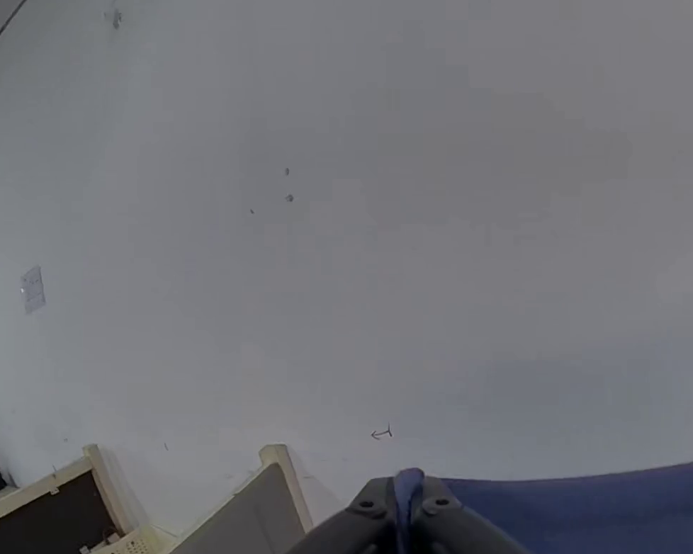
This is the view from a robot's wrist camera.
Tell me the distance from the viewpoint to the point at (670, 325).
Approx. 0.585 meters.
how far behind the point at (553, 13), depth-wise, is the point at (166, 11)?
Approx. 0.381 meters.
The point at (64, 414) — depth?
Approx. 1.361 meters.
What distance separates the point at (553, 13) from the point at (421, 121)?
Approx. 0.358 meters.
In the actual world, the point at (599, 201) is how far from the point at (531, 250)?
Approx. 0.159 meters.
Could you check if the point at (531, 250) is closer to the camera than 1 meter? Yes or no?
Yes.
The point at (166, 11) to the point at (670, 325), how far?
Approx. 1.528 meters.
